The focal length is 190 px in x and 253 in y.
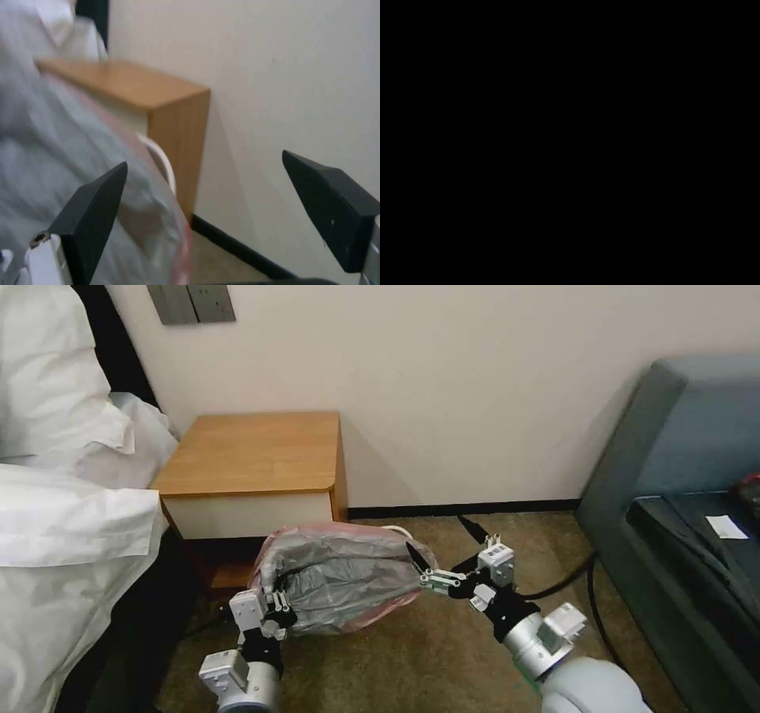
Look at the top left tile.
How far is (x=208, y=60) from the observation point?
0.64 meters

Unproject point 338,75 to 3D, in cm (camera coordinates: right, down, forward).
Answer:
(38.1, -13.0, 49.2)

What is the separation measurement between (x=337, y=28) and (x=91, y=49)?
0.78 metres

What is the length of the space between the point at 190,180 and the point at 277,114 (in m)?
0.32

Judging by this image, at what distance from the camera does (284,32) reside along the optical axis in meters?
0.53

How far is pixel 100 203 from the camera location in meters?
0.09

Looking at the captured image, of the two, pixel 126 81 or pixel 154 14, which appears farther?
pixel 154 14

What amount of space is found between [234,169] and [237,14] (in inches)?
14.55

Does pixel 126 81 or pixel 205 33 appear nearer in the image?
pixel 126 81

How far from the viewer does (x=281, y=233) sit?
0.65m

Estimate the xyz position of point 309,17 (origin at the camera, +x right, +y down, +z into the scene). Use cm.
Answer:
(30.8, -24.4, 49.5)

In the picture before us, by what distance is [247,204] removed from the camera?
680 mm

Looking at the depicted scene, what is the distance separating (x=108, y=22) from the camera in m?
0.79

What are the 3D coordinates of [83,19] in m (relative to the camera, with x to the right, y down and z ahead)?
(-0.410, -0.353, 0.731)

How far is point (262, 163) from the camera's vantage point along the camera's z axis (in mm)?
629

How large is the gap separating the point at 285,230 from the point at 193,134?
0.39 metres

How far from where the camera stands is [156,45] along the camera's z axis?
714 millimetres

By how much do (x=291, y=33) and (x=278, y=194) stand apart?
363mm

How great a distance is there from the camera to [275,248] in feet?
2.19

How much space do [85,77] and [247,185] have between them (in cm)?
54.2
